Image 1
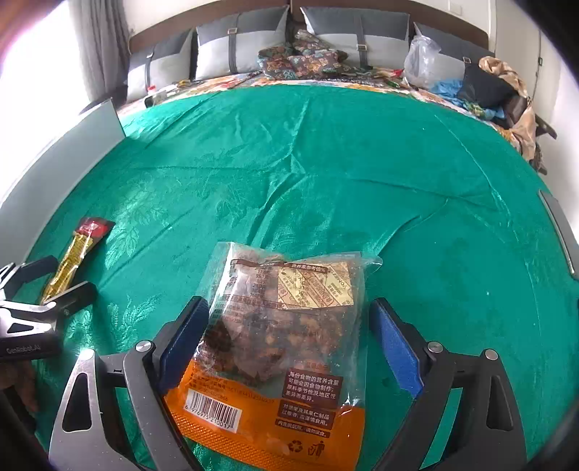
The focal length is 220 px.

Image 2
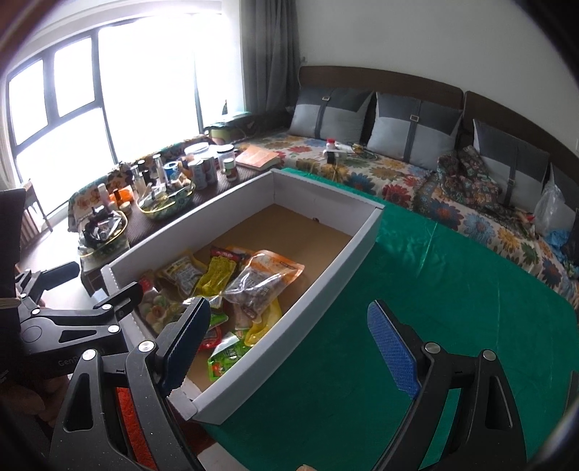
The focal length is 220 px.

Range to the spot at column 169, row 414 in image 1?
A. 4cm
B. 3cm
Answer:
A
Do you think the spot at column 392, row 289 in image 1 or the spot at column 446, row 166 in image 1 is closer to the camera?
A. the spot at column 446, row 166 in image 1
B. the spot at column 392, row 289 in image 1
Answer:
B
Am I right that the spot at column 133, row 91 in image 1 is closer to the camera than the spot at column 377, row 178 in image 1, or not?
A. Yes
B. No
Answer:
B
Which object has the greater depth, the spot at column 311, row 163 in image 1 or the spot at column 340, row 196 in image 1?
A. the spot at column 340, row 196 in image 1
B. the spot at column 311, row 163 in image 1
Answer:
B
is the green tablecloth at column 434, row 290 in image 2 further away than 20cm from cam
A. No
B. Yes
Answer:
B
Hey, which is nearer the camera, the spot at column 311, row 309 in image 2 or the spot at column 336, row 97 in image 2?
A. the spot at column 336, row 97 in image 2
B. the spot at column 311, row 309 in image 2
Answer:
B
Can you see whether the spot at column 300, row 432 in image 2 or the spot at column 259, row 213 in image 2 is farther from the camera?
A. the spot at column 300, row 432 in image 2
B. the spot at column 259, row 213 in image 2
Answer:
B
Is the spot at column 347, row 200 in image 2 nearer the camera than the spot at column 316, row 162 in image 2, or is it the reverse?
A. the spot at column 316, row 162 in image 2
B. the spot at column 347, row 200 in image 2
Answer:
B
